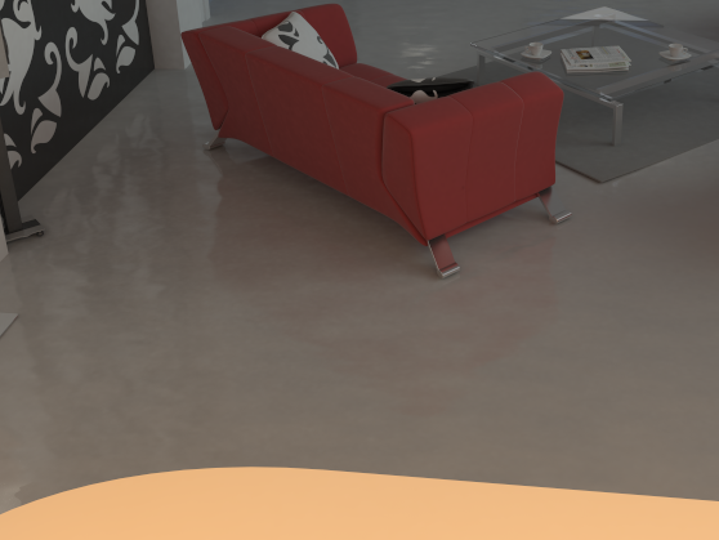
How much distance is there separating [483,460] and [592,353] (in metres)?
0.75

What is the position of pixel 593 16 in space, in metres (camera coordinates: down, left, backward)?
(-1.58, -1.46, -6.96)

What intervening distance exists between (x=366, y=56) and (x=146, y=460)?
13.3 ft

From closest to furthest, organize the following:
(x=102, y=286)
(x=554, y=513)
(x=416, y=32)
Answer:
(x=554, y=513), (x=102, y=286), (x=416, y=32)

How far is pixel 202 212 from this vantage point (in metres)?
5.54

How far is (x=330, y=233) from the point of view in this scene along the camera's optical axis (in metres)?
5.28

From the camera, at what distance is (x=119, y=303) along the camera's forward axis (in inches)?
191

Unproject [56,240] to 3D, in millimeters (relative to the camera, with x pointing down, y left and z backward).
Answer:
(-141, 1396, -5362)

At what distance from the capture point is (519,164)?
5091mm

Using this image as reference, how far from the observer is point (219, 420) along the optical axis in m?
4.12

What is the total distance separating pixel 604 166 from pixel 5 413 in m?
3.09

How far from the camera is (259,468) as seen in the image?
1.18m

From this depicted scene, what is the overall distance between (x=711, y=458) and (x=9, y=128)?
3.64 meters

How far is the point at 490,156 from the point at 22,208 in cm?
234

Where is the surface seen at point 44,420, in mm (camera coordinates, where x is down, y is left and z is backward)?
(530, 1114, -4176)

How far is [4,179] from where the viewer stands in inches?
206

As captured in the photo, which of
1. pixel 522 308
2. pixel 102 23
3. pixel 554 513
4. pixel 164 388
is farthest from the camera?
pixel 102 23

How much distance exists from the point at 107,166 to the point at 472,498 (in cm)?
519

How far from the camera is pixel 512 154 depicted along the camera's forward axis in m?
5.02

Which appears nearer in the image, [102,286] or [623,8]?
[102,286]

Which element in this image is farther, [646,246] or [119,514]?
[646,246]

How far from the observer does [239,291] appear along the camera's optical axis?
4.88 meters

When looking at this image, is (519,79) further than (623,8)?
No
